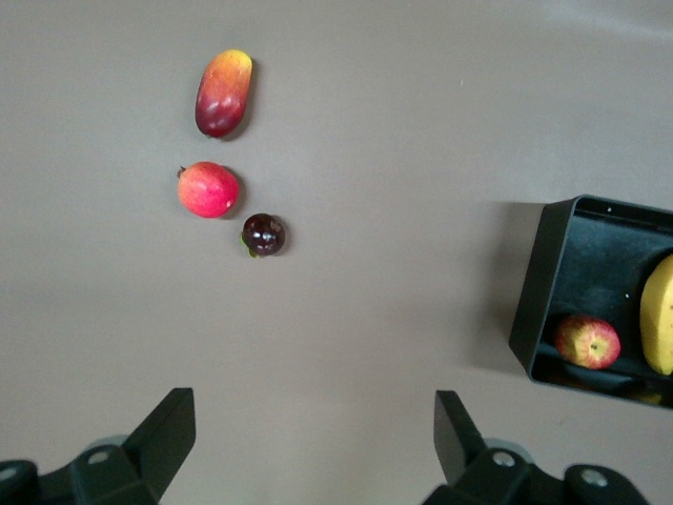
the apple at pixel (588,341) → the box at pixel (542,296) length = 9.6 cm
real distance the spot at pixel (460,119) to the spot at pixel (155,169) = 45.5 cm
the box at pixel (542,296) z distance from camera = 52.2 cm
